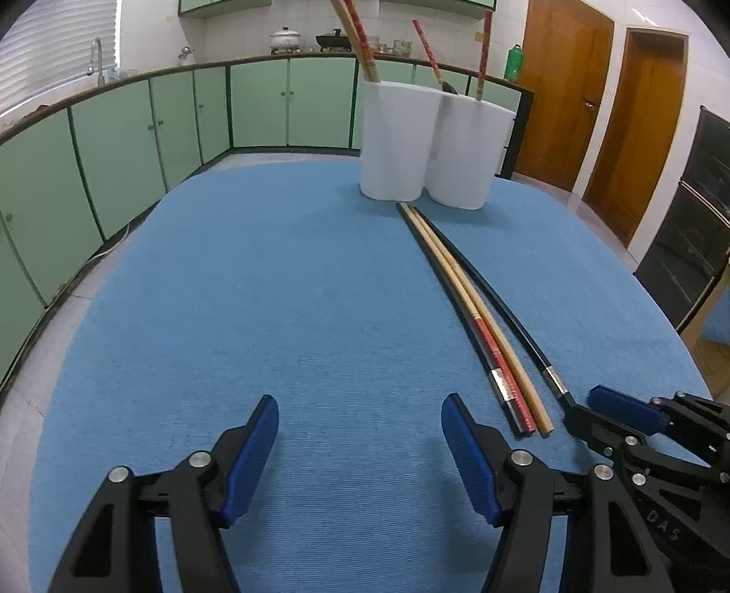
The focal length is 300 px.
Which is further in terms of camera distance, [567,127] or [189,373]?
[567,127]

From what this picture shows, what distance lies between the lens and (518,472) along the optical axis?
0.065m

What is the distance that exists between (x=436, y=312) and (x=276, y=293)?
10.6 cm

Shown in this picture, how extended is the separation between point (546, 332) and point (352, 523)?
18.0 cm

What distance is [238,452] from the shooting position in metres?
0.075

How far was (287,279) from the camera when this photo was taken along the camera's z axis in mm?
204

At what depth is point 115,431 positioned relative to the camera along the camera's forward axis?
0.351ft

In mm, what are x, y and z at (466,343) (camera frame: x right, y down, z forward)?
(63, 28, 177)

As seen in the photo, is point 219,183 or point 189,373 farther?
point 219,183

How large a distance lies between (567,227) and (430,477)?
381mm

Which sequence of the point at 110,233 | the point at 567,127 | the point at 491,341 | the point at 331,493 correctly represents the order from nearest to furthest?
the point at 331,493
the point at 491,341
the point at 110,233
the point at 567,127

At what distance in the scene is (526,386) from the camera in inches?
6.01

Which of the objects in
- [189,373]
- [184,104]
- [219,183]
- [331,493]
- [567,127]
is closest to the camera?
[331,493]

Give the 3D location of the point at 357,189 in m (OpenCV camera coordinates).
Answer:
(-0.008, -0.119, 0.320)

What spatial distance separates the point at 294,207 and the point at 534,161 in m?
2.734

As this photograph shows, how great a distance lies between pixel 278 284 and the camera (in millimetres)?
199

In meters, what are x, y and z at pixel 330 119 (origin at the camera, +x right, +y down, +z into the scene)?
(-0.229, -1.212, 1.793)

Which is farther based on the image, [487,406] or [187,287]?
[187,287]

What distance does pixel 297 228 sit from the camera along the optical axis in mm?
252

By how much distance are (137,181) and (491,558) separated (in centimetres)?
165.0

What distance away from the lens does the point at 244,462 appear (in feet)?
0.240

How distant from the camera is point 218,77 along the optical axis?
146.2 centimetres

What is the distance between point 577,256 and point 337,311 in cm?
28.9
